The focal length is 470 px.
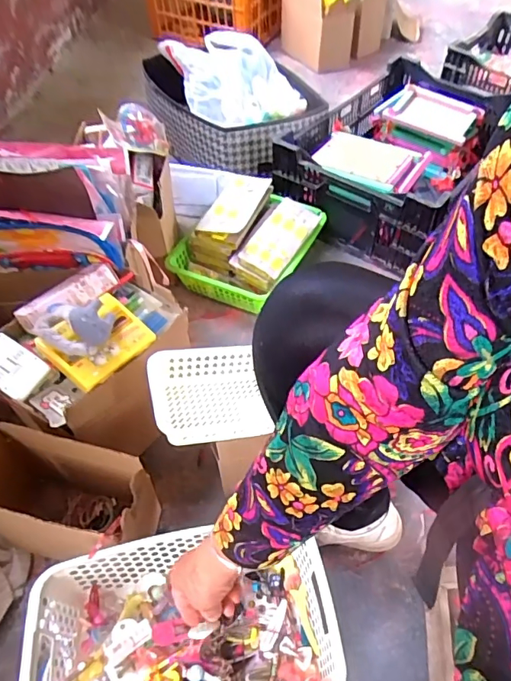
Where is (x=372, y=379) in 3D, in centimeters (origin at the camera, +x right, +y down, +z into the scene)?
(7.2, 2.6, 27.6)

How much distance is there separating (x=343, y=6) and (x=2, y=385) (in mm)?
1762

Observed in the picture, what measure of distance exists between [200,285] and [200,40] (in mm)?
1560

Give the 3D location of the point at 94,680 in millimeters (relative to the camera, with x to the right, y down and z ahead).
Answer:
(-170, 367, 487)

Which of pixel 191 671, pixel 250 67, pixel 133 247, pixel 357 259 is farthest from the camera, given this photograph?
pixel 250 67

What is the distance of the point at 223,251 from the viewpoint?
1.01 meters

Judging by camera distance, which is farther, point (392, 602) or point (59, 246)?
point (59, 246)

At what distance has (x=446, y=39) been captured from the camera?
82.98 inches

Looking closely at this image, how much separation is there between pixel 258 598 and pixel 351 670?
0.18 metres

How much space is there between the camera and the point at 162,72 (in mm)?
1413

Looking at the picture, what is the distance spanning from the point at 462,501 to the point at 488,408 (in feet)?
0.34

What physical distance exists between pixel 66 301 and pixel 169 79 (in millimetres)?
978

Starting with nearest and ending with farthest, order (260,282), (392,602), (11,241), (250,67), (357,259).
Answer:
(392,602) → (11,241) → (260,282) → (357,259) → (250,67)

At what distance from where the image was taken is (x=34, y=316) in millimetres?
659

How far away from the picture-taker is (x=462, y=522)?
29.6cm

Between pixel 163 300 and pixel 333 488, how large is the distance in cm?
47.0

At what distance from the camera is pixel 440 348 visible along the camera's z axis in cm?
23.6

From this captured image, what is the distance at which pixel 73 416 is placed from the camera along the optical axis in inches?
24.46

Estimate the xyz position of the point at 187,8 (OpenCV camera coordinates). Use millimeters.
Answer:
(-229, -1234, 2057)

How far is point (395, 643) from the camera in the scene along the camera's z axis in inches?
23.04

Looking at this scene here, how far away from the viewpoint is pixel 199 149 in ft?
4.16

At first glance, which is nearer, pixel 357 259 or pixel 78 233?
pixel 78 233
